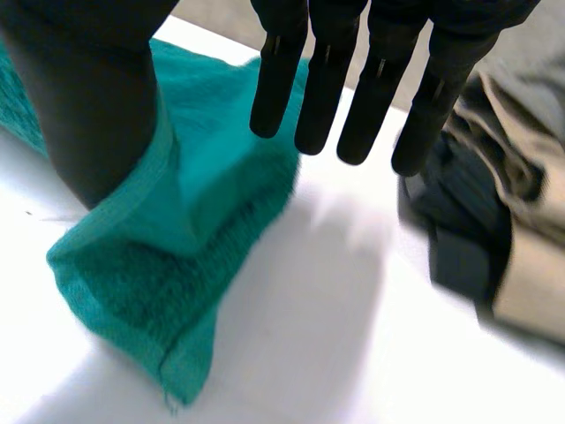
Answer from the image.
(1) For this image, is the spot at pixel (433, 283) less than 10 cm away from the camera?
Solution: No
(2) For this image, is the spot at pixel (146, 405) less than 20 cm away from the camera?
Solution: Yes
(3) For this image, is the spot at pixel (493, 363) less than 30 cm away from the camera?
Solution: Yes
